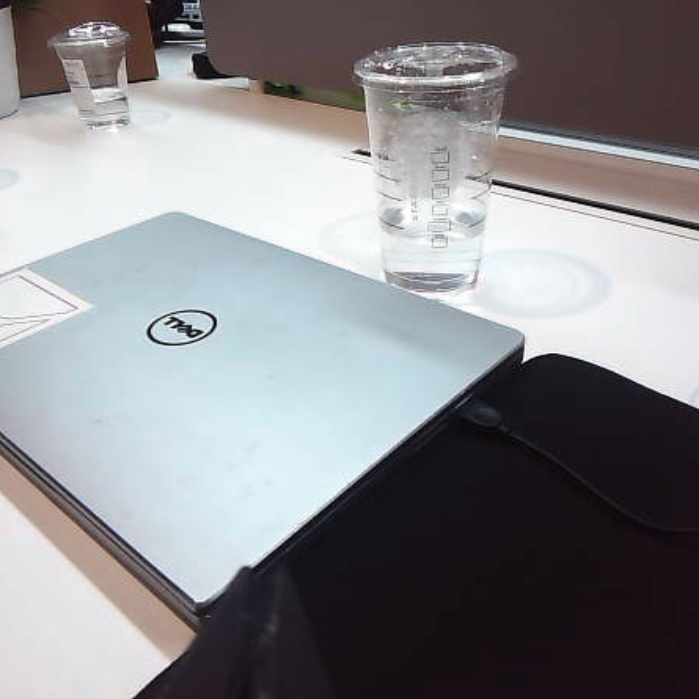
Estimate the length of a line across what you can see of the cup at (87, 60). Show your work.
Actual size ≈ 12.2 cm
Edge pixels: (87, 22), (89, 127)
Size in the image = √((89 − 87)² + (127 − 22)²) = 105 px
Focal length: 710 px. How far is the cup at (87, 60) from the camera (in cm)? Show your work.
Distance from the camera = focal length × actual size / size in the image = 710 × 12.2 / 105 = 82.5 cm
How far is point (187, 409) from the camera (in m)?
0.344
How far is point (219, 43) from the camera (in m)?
1.043
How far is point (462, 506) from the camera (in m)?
0.296
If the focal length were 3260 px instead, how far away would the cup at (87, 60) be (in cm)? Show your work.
Distance from the camera = focal length × actual size / size in the image = 3260 × 12.2 / 105 = 378.8 cm
